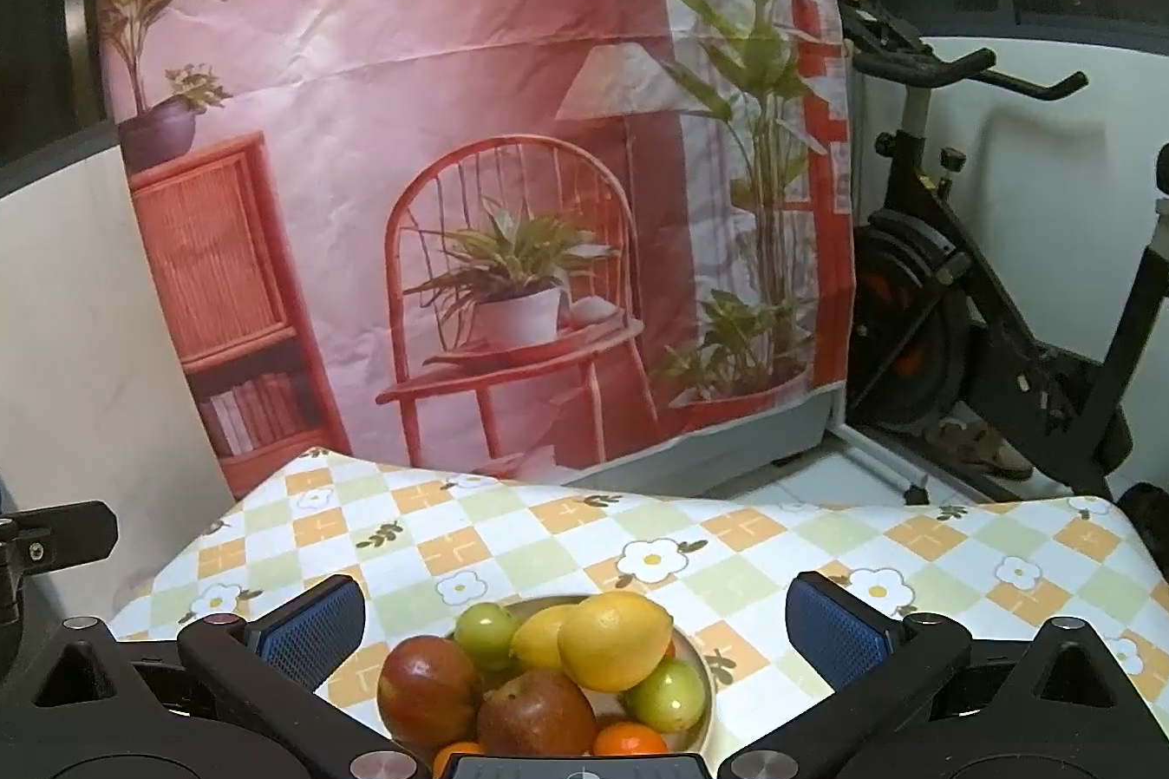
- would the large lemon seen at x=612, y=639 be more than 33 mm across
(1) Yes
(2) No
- 1
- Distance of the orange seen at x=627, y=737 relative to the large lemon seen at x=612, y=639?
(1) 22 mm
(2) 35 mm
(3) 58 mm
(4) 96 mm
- 3
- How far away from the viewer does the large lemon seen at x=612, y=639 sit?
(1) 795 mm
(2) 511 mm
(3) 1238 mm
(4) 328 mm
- 4
